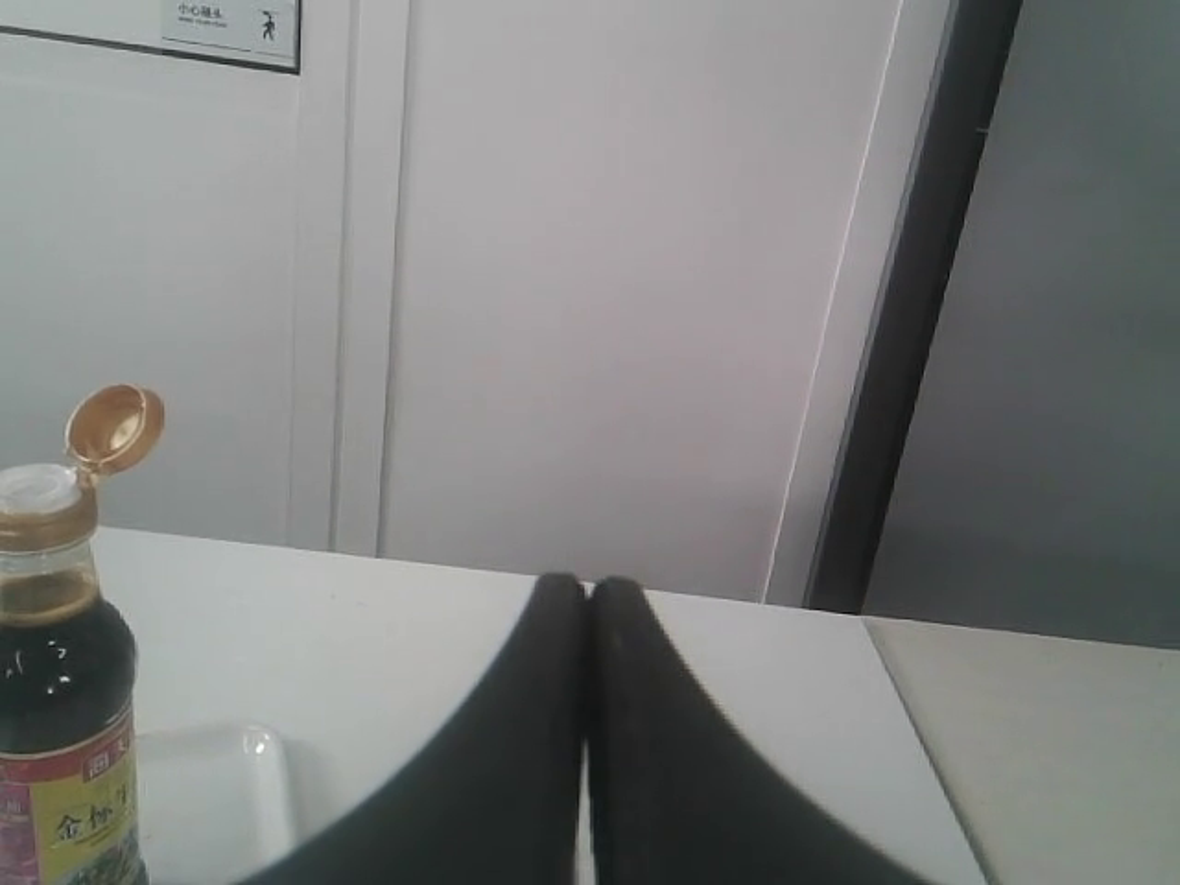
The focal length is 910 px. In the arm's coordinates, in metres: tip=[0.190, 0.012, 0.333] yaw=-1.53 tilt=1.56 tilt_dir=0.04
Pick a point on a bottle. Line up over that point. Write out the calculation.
Bottle: at (65, 731)
Spot straight below the gripper: below the picture
Gap right in the picture: about -0.191 m
Gap up in the picture: about 0.194 m
Picture right, in the arm's axes = (cos(yaw), sin(yaw)) = (cos(-1.53), sin(-1.53)) = (0.041, -0.999)
Picture up, in the arm's axes = (-sin(yaw), cos(yaw)) = (0.999, 0.041)
Move = gap right * picture right + gap up * picture up = -0.191 * (0.041, -0.999) + 0.194 * (0.999, 0.041) = (0.186, 0.199) m
Target = tip + move = (0.190, 0.012) + (0.186, 0.199) = (0.376, 0.211) m
Length of the move = sqrt(0.186^2 + 0.199^2) = 0.272 m
Lined up before moving (within 0.02 m)? 0.272 >= 0.02, so no
